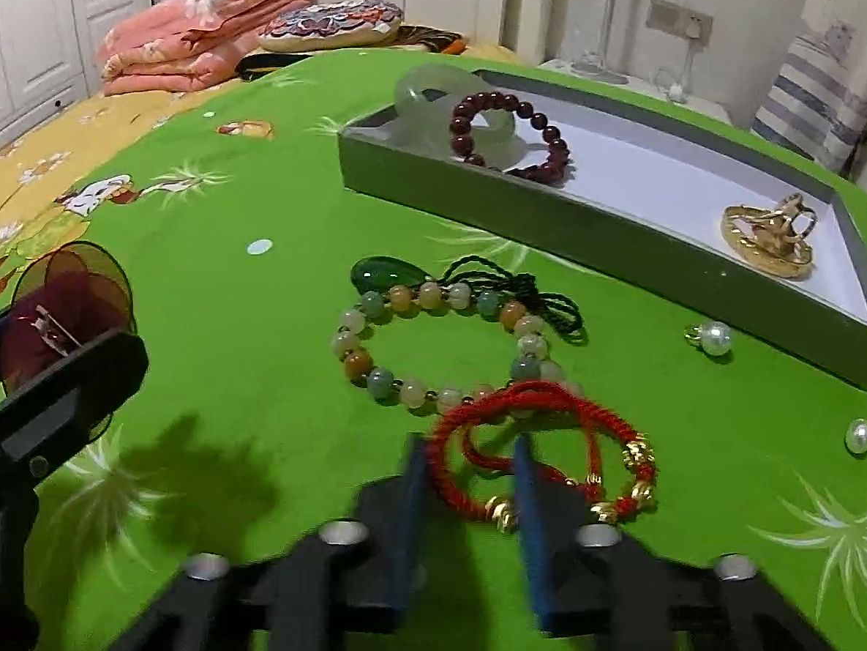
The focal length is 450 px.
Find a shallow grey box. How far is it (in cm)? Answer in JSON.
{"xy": [640, 253], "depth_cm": 17.4}
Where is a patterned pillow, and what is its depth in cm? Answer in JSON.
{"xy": [351, 21], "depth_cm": 82.2}
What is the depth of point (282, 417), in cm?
13.5
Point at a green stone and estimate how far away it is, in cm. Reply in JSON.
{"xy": [380, 273], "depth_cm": 17.5}
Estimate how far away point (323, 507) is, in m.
0.117
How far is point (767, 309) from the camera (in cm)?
15.8
